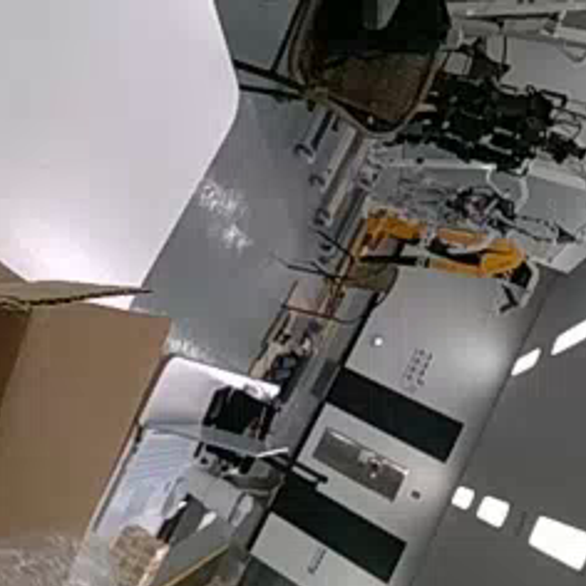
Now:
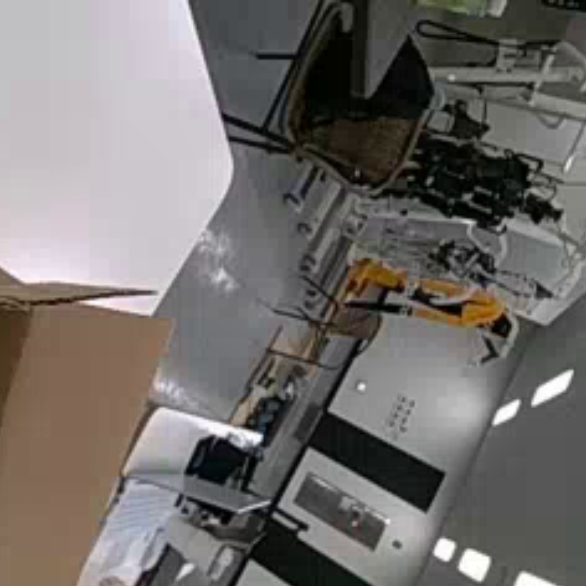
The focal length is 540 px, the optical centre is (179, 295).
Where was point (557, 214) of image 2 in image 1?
[581, 153]
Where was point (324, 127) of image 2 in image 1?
[335, 69]
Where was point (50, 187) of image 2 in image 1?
[44, 107]
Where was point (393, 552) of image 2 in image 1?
[412, 502]
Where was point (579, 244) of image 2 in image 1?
out of view
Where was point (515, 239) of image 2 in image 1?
[536, 184]
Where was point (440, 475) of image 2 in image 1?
[458, 426]
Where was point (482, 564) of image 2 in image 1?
[501, 511]
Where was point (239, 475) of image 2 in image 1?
[257, 425]
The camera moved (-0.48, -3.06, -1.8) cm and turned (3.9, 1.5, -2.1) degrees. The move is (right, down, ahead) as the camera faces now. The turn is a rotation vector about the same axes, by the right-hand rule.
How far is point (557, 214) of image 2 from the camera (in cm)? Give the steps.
Match in image 1: (581, 153)
Lens distortion: small
Corrected for the turn = (581, 153) rotated by (-3.9, -1.5, 2.1) degrees = (558, 208)
Parallax in y = 208 − 214 = -6 px, too small to triangulate
Depth by eye ≈ 254.7 cm
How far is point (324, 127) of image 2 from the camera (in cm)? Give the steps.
Match in image 1: (335, 69)
Lens distortion: small
Corrected for the turn = (335, 69) rotated by (-3.9, -1.5, 2.1) degrees = (323, 118)
Parallax in y = 118 − 127 = -9 px, too small to triangulate
Depth by eye ≈ 196.8 cm
